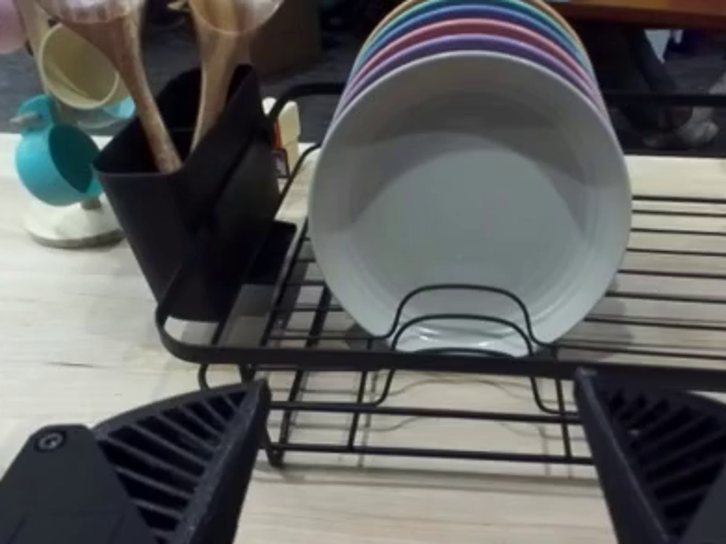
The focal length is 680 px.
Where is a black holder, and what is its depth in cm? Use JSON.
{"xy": [195, 212], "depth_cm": 35.6}
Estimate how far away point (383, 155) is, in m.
0.373
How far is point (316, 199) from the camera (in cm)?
37.2
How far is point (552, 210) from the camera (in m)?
0.385
